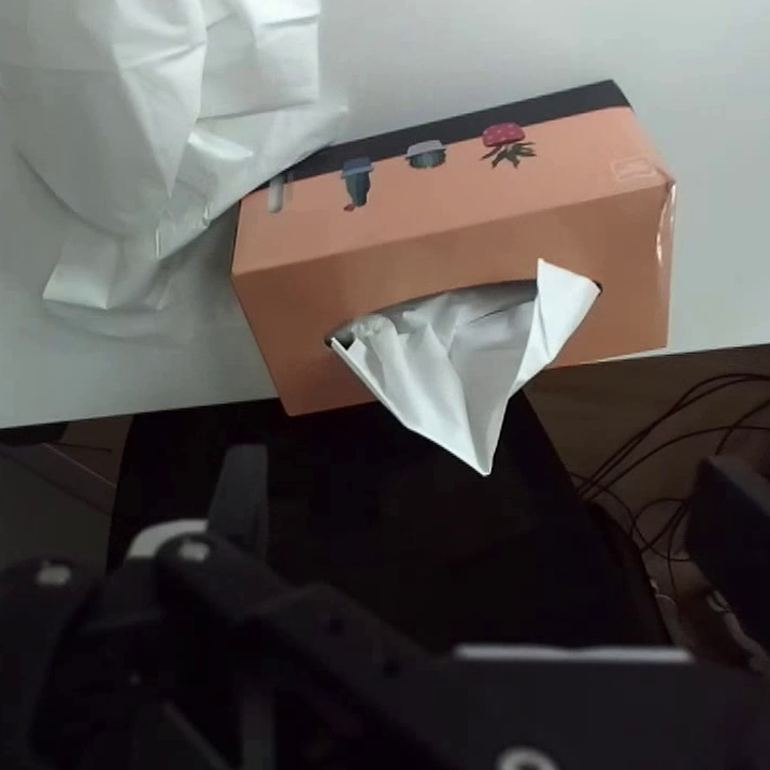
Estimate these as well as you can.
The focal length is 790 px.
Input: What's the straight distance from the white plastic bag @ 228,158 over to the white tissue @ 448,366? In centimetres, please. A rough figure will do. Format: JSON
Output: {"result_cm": 19}
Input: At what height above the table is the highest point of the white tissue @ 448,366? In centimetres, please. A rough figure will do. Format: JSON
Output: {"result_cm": 22}
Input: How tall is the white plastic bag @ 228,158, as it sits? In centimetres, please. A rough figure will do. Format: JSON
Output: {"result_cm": 6}
